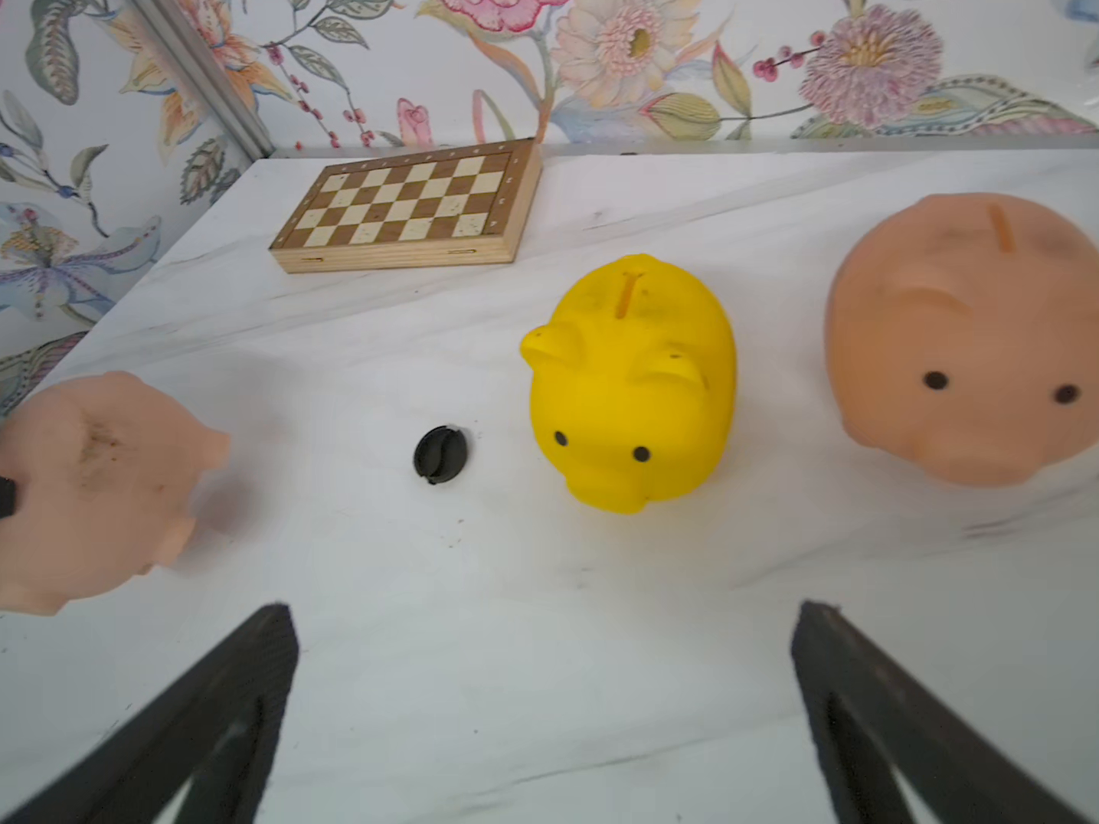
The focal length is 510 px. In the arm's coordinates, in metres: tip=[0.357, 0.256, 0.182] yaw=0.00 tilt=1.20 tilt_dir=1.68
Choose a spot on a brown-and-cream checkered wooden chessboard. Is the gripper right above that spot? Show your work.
Brown-and-cream checkered wooden chessboard: at (410, 211)
Going straight down, the gripper lands at: (651, 748)
Offset right in the image ≈ -0.157 m
Offset up in the image ≈ 0.359 m
Image right, in the arm's axes = (cos(yaw), sin(yaw)) = (cos(0.00), sin(0.00)) = (1.000, 0.000)
Image up, in the arm's axes = (-sin(yaw), cos(yaw)) = (0.000, 1.000)
Move = offset right × image right + offset up × image up = -0.157 × (1.000, 0.000) + 0.359 × (0.000, 1.000) = (-0.157, 0.359) m
New position = tip + move = (0.357, 0.256) + (-0.157, 0.359) = (0.200, 0.615) m
Length of the move = √((-0.157)² + 0.359²) = 0.392 m
Lined up (within 0.02 m)? 0.392 ≥ 0.02, so no
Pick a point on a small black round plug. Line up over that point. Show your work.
Small black round plug: at (439, 455)
Going straight down, the gripper lands at: (651, 748)
Offset right in the image ≈ -0.113 m
Offset up in the image ≈ 0.143 m
Image right, in the arm's axes = (cos(yaw), sin(yaw)) = (cos(0.00), sin(0.00)) = (1.000, 0.000)
Image up, in the arm's axes = (-sin(yaw), cos(yaw)) = (0.000, 1.000)
Move = offset right × image right + offset up × image up = -0.113 × (1.000, 0.000) + 0.143 × (0.000, 1.000) = (-0.113, 0.143) m
New position = tip + move = (0.357, 0.256) + (-0.113, 0.143) = (0.244, 0.399) m
Length of the move = √((-0.113)² + 0.143²) = 0.182 m
Lined up before moving (within 0.02 m)? 0.182 ≥ 0.02, so no
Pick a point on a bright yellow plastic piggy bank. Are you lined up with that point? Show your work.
Bright yellow plastic piggy bank: at (632, 382)
Going straight down, the gripper lands at: (651, 748)
Offset right in the image ≈ 0.019 m, ignoring height (the point only appears left of the landing spot because of the viewpoint)
Offset up in the image ≈ 0.104 m
Image right, in the arm's axes = (cos(yaw), sin(yaw)) = (cos(0.00), sin(0.00)) = (1.000, 0.000)
Image up, in the arm's axes = (-sin(yaw), cos(yaw)) = (0.000, 1.000)
Move = offset right × image right + offset up × image up = 0.019 × (1.000, 0.000) + 0.104 × (0.000, 1.000) = (0.019, 0.104) m
New position = tip + move = (0.357, 0.256) + (0.019, 0.104) = (0.376, 0.360) m
Length of the move = √(0.019² + 0.104²) = 0.106 m
Lined up (within 0.02 m)? 0.106 ≥ 0.02, so no
